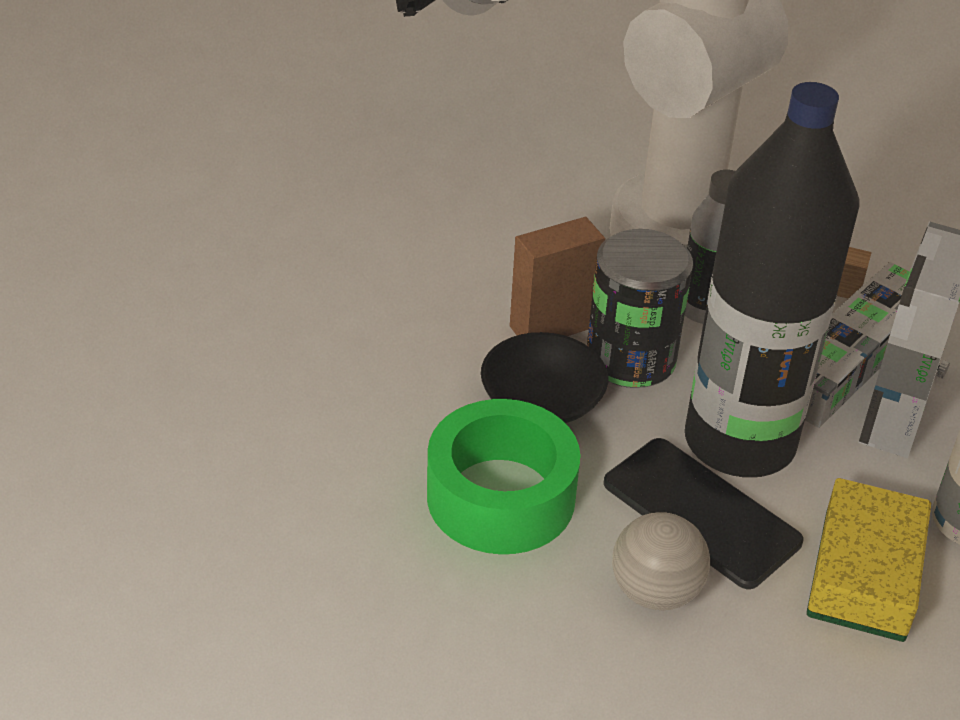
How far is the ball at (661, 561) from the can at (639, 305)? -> Around 22.7 cm
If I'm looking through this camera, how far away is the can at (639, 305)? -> Around 114.2 cm
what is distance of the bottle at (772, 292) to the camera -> Around 101.6 cm
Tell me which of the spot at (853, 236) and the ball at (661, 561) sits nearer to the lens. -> The ball at (661, 561)
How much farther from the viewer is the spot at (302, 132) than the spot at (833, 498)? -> Around 37.8 cm
